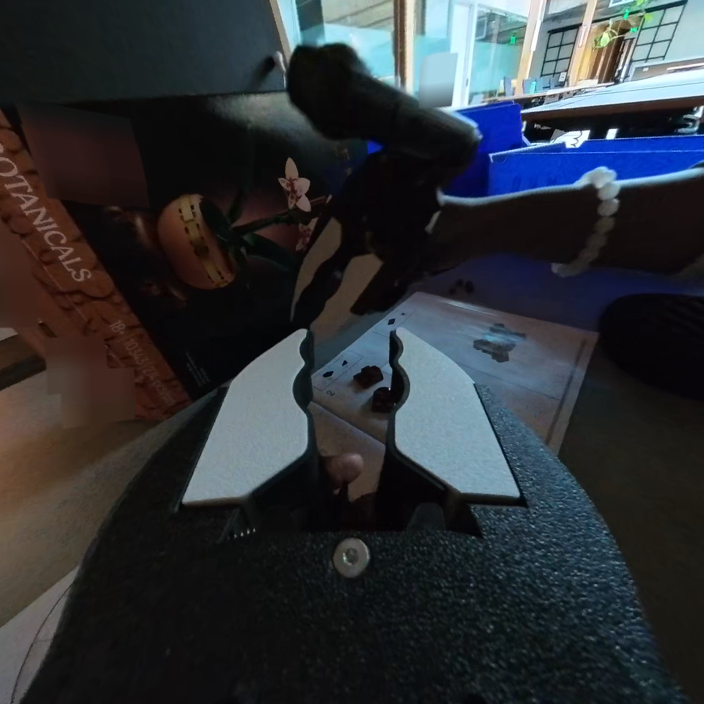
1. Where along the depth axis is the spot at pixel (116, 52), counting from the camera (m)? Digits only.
0.228
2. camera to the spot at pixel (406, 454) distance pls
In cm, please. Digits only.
7.1
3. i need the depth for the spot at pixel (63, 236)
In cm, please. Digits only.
15.4
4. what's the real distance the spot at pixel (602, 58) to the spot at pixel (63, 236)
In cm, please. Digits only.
716.7
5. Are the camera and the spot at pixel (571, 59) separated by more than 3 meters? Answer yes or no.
yes
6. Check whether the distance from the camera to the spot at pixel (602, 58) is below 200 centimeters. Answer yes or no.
no
